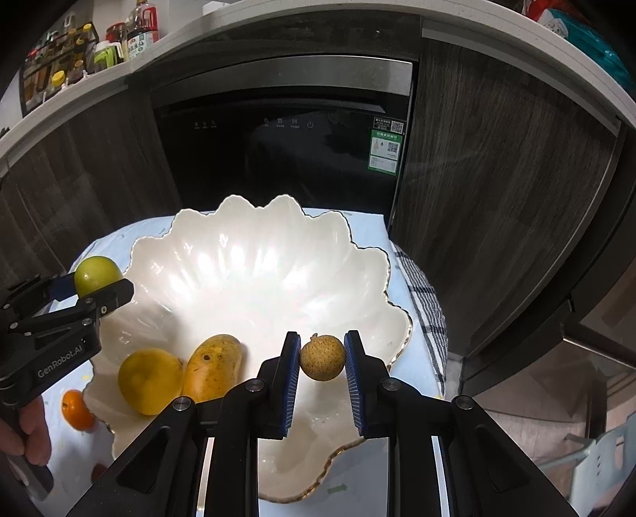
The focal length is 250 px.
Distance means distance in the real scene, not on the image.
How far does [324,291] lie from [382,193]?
0.723 feet

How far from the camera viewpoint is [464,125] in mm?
233

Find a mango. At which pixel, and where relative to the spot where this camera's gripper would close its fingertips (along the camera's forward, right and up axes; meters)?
(213, 368), offset (0.021, -0.076, -0.029)

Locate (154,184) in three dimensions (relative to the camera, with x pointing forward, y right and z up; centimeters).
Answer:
(54.7, -47.6, 25.3)

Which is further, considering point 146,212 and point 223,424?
point 146,212

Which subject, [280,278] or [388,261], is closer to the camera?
[388,261]

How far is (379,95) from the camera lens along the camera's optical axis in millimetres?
255

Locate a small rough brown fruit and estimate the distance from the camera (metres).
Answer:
(322, 357), 0.106 metres

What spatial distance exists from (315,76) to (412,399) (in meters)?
0.373

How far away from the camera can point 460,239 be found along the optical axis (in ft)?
1.178

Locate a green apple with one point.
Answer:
[97,275]

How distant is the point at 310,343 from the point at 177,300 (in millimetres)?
196

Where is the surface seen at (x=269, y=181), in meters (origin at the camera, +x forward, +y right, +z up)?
(0.448, -0.102, 0.179)

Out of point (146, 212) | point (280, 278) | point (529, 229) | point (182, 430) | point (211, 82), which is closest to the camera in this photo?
point (182, 430)

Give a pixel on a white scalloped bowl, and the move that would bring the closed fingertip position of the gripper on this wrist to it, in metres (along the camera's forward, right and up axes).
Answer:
(254, 275), offset (0.128, -0.072, 0.035)

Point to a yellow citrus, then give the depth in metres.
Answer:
(150, 381), 0.136 metres

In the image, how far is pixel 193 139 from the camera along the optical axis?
0.434 metres

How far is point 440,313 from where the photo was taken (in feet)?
0.784

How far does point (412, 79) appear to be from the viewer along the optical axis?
219mm

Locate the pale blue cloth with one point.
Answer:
[406, 358]

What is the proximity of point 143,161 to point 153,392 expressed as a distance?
2.064ft

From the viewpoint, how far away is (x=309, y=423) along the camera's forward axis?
15.6 centimetres

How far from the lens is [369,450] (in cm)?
15.2
